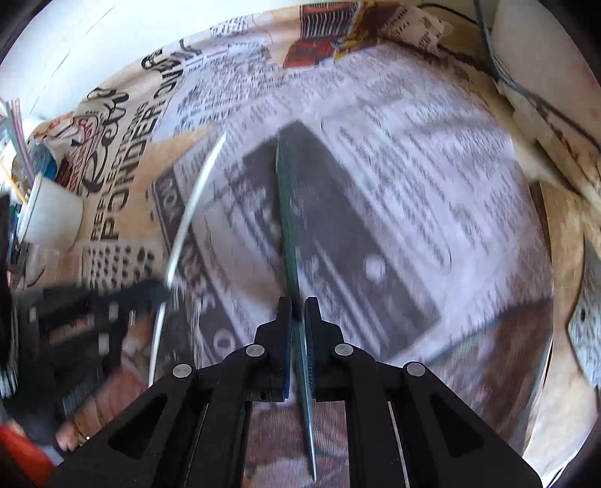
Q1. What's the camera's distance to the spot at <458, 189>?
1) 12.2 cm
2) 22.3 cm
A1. 1

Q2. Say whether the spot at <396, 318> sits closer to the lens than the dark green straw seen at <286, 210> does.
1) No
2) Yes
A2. 2

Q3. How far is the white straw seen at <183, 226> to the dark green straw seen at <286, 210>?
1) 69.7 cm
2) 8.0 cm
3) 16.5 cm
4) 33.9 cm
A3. 2

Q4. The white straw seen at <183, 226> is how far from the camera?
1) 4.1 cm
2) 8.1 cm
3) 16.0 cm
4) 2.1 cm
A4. 3

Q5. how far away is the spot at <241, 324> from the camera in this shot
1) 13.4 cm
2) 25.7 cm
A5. 1

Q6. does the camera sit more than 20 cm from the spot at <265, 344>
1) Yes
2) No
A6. 2

